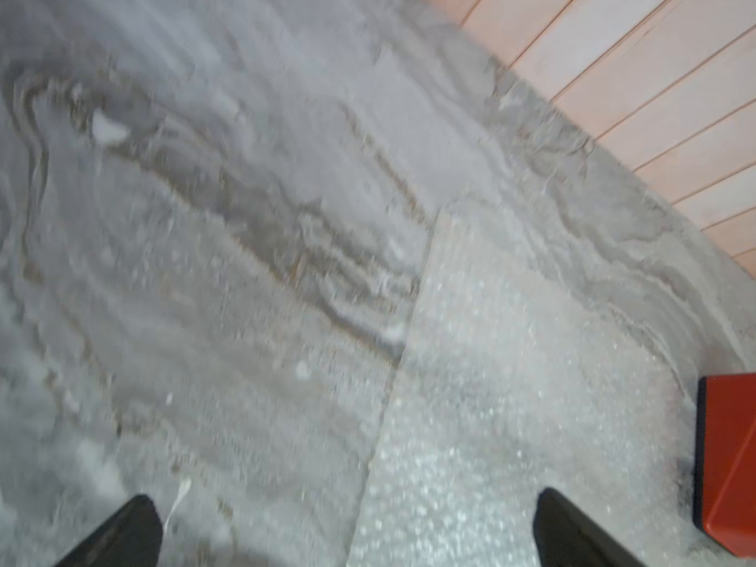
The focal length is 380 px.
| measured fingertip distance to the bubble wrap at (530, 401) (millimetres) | 254 |
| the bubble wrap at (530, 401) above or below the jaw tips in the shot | above |
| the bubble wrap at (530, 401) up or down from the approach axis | down |
